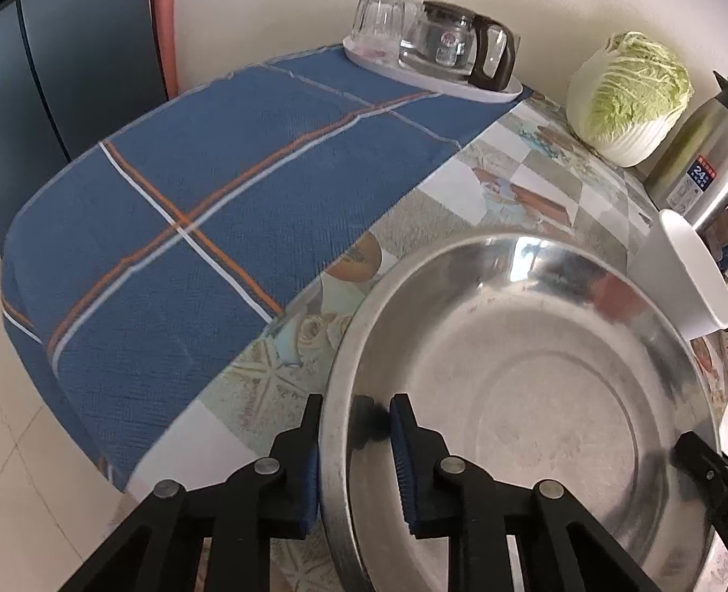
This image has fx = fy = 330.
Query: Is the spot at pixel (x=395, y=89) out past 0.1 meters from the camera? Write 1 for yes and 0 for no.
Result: 1
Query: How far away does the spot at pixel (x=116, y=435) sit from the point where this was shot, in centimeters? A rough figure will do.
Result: 11 centimeters
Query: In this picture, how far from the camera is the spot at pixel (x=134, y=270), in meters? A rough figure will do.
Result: 0.15 meters
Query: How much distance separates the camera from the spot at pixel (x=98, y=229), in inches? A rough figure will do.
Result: 7 inches
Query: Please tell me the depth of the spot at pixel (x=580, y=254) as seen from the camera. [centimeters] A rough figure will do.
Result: 16 centimeters
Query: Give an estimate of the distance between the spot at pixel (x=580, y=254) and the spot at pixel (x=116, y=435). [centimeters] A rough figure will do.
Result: 26 centimeters
